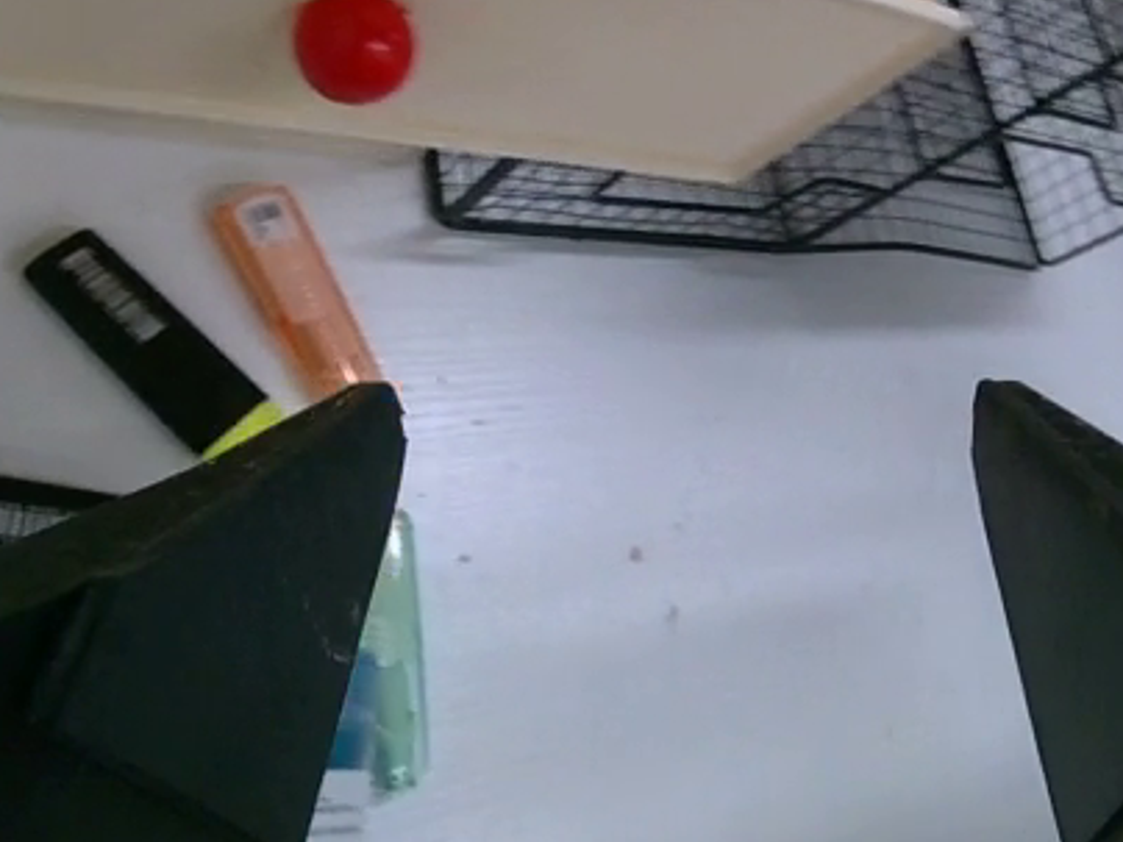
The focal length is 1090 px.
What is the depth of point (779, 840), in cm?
40.4
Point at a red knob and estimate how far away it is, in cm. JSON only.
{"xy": [354, 34], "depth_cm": 16.7}
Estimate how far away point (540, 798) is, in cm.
35.3
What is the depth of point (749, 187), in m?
0.524
